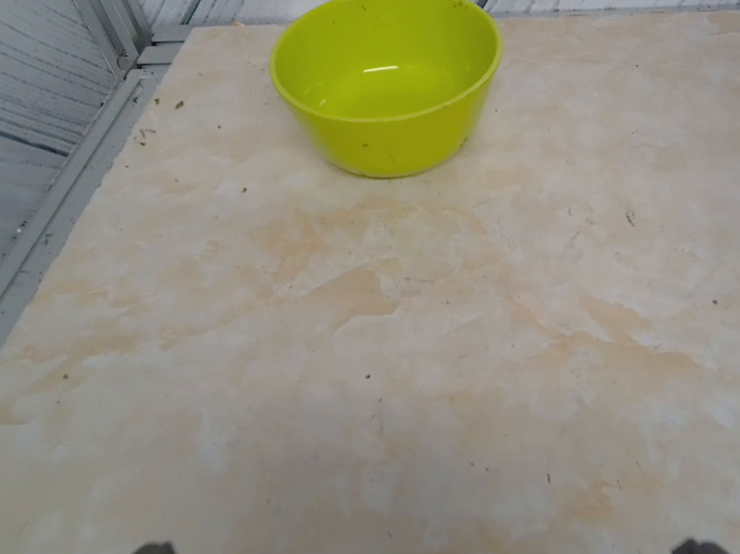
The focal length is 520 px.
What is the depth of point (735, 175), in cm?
26.1
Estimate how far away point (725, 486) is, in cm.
17.5
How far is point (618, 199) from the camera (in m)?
0.255
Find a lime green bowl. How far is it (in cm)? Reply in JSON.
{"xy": [386, 62], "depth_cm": 31.3}
